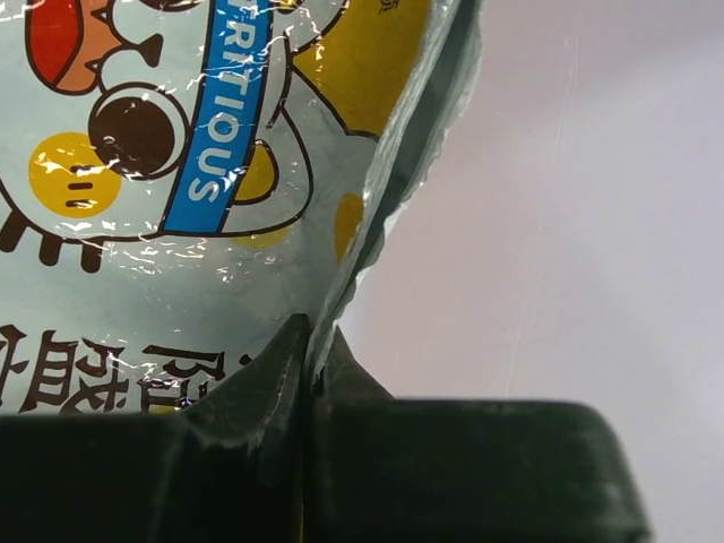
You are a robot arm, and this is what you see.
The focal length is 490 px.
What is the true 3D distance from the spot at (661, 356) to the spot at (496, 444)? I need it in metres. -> 0.634 m.
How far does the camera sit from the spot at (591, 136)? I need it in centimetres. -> 59.7 cm.
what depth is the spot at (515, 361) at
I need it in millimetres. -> 627 mm.
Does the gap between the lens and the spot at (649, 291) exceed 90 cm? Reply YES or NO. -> NO.
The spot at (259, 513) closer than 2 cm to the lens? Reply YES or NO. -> NO.
